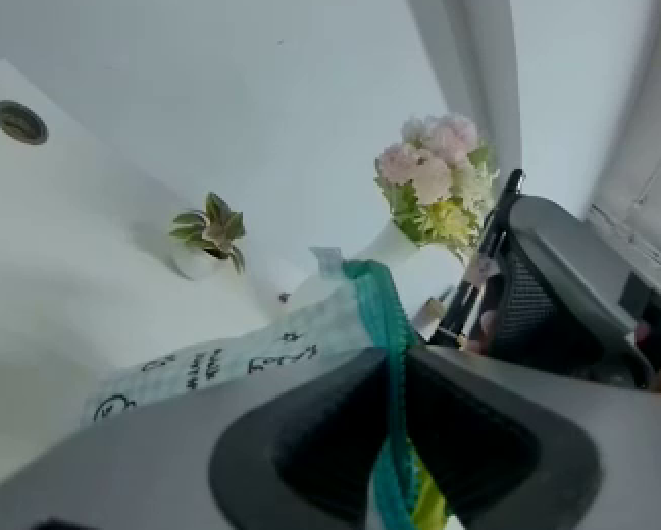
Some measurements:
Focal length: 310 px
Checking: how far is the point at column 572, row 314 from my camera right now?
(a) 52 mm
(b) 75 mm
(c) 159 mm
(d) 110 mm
d
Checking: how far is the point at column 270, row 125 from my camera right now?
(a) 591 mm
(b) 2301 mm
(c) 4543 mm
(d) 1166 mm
a
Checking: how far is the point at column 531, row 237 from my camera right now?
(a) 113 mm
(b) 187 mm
a
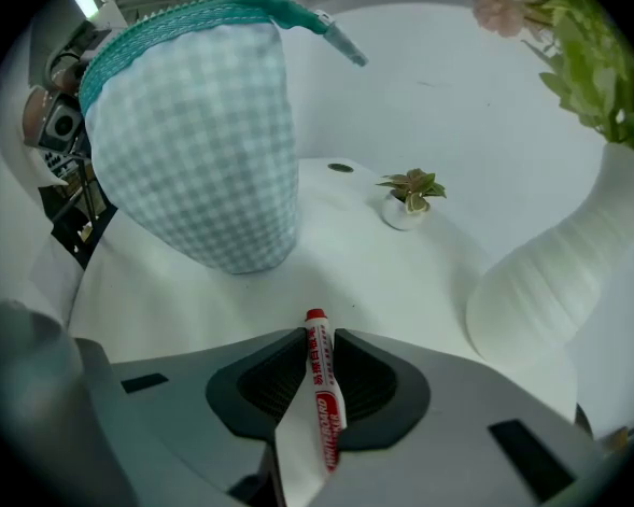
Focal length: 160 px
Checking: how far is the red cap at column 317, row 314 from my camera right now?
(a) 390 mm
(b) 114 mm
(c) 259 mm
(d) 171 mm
b
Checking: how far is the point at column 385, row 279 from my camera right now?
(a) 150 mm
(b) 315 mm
a
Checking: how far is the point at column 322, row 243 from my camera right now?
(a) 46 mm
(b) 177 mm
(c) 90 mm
b
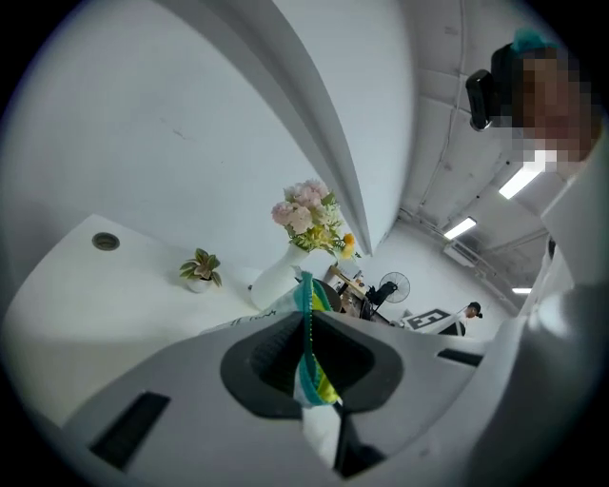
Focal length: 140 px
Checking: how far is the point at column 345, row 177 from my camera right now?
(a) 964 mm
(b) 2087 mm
a
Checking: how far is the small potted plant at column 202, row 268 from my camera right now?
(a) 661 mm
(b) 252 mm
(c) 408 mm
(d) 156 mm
b
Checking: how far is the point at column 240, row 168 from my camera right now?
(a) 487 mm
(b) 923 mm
a
